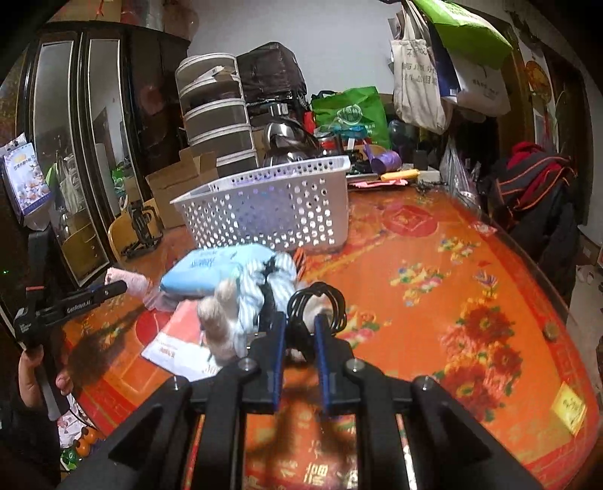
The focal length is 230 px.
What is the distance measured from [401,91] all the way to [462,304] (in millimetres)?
851

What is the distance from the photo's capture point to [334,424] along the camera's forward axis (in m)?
0.13

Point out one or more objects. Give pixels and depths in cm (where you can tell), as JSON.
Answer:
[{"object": "black coiled hair tie", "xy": [317, 302]}, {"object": "table", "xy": [433, 271], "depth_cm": 25.9}]

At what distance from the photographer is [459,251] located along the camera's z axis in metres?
0.28

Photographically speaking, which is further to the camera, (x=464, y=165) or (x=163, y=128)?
(x=163, y=128)

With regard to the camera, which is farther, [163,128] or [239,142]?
[163,128]

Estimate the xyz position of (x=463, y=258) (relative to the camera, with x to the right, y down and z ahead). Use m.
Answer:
(0.231, -0.001, 0.267)

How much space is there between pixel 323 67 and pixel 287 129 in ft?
3.56

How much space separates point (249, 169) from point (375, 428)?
2.707 ft

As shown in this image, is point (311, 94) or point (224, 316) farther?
point (311, 94)

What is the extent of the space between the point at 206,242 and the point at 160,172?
16.05 inches

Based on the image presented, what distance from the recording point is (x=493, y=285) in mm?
207

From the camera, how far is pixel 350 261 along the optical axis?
0.32m

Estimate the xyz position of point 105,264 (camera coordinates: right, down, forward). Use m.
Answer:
(-0.872, 0.025, 0.775)

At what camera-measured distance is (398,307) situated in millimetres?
224

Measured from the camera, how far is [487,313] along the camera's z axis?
0.18 meters

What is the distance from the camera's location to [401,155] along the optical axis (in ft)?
3.41

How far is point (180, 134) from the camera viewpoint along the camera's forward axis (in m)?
1.13
